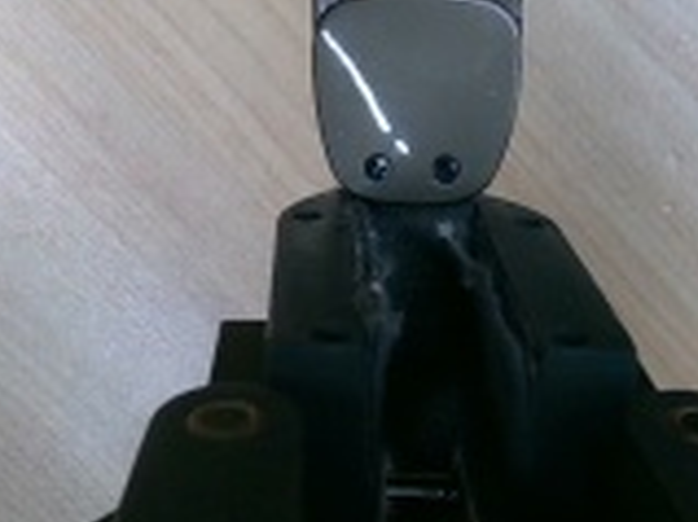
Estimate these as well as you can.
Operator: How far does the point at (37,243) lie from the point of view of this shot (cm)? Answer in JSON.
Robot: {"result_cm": 17.4}
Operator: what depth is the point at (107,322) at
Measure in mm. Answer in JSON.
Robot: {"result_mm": 176}
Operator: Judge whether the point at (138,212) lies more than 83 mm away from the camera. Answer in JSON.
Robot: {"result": true}
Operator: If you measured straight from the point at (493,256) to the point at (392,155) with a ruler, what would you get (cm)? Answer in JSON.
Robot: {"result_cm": 1.4}
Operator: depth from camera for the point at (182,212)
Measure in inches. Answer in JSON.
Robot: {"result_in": 6.8}
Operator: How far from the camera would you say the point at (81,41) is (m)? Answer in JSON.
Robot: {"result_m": 0.169}
